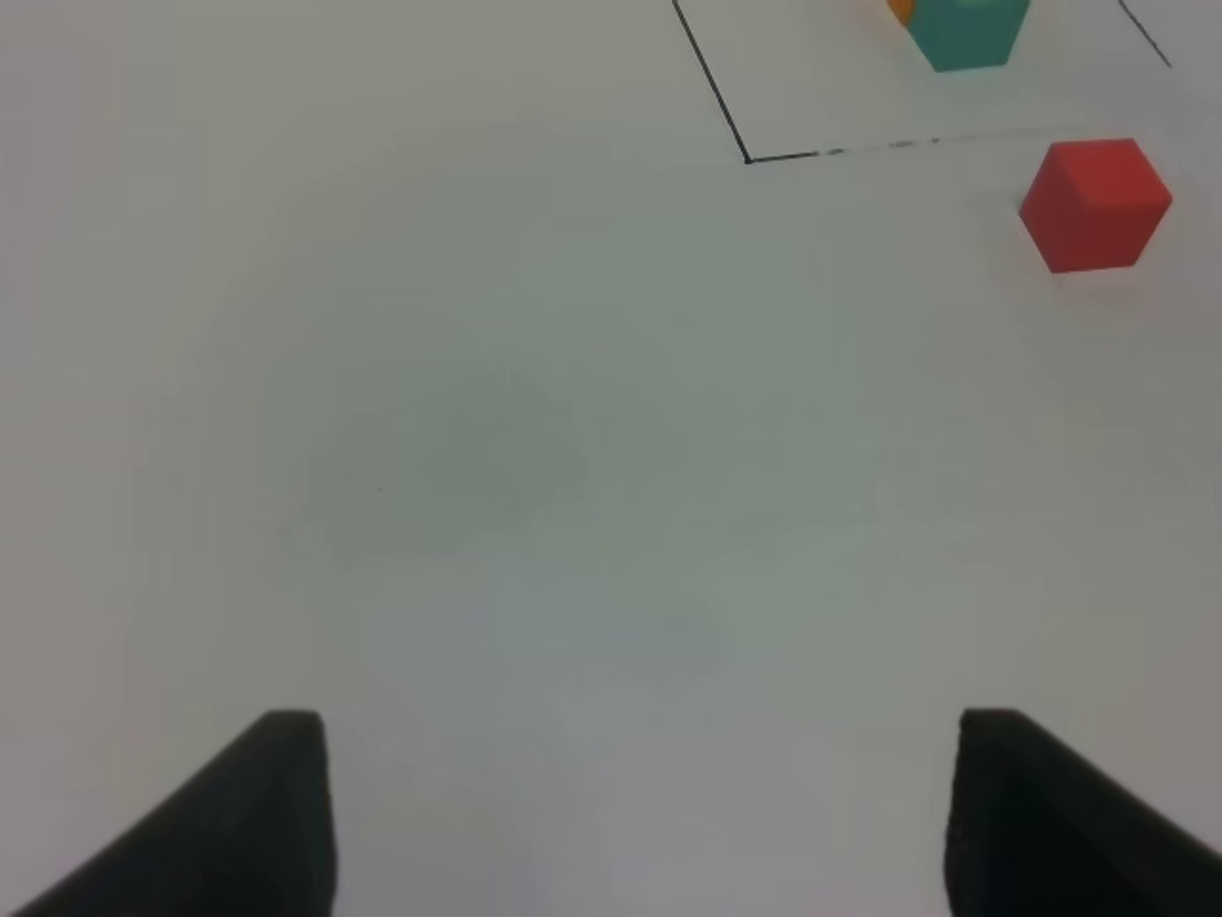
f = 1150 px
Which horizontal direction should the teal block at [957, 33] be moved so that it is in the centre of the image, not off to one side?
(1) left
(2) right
(1) left
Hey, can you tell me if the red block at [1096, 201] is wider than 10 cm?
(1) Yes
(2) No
(2) No
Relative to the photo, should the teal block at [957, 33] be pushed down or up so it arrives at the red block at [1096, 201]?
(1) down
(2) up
(1) down
